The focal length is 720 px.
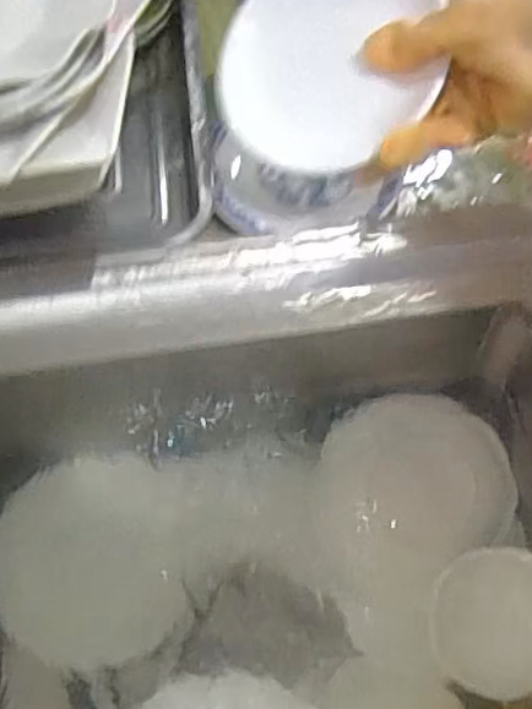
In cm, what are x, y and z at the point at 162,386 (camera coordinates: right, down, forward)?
(-7.3, 2.5, 53.0)

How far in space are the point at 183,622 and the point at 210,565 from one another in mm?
41

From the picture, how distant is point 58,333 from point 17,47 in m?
0.182

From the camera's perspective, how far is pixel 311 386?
0.534 m

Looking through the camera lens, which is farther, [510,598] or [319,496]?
[319,496]

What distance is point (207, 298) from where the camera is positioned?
1.563 feet

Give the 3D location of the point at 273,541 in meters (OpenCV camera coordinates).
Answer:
(0.007, 0.132, 0.499)

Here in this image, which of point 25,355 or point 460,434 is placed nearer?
point 25,355

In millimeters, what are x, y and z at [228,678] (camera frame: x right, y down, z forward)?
(-23, 210, 458)

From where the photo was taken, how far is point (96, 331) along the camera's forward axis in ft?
1.525

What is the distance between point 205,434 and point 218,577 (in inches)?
4.03

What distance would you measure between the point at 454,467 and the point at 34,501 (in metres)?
0.304

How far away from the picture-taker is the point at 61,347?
461mm

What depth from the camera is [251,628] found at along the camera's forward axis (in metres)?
0.473

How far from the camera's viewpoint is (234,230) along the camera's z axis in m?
0.552

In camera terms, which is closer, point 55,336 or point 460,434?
point 55,336

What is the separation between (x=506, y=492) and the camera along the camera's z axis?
0.513 metres

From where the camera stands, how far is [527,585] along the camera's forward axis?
468 millimetres

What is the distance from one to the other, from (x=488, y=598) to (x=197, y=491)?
21.3 cm

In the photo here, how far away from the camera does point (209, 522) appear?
50.8 cm

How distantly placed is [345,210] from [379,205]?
0.088ft
